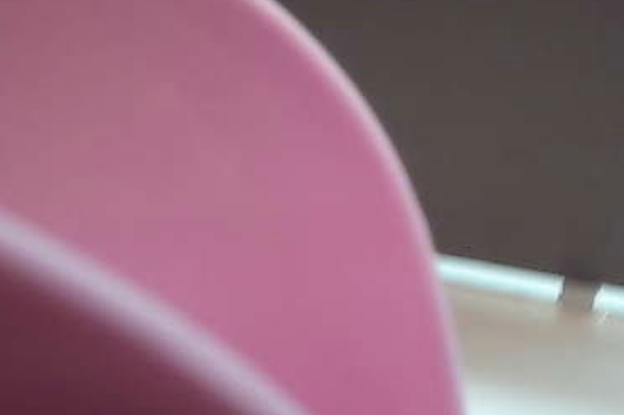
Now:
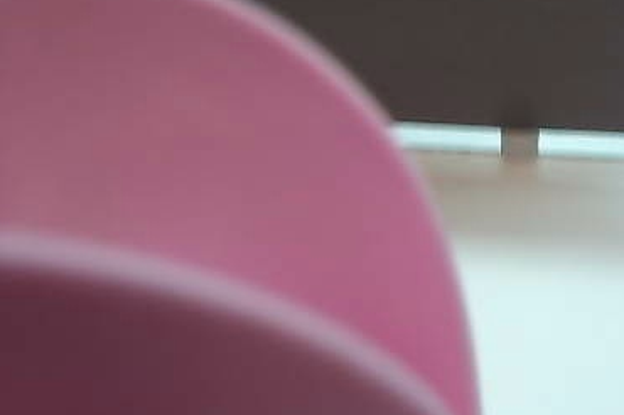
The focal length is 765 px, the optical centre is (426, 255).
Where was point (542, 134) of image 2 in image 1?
[600, 290]
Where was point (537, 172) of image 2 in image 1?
[590, 330]
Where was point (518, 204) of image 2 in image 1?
[571, 361]
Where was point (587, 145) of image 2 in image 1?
out of view
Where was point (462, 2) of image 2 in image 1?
[536, 169]
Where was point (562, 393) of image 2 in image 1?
out of view
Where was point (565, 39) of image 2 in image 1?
out of view
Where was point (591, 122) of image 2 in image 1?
out of view
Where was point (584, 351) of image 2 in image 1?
out of view
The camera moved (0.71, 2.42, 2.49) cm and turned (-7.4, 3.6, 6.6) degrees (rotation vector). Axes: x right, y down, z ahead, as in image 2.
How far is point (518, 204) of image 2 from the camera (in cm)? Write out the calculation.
Same point in image 1: (571, 361)
Lens distortion: small
Without the rotation = (571, 361) rotated by (7.4, -3.6, -6.6) degrees = (526, 247)
Shift in y = 247 - 204 = 43 px
Pixels from centre = 247 - 255 = -8 px
Depth = (focal length × move down - pixels from centre × move ahead) / shift = (765 × 2.42 - (-8) × 2.49) / 43 = (1851.3 - (-19.92)) / 43 = 1871.22 / 43 = 43.5 cm
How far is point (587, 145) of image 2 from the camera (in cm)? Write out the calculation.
Same point in image 1: out of view, so can't triangulate
Depth ≈ 48.8 cm
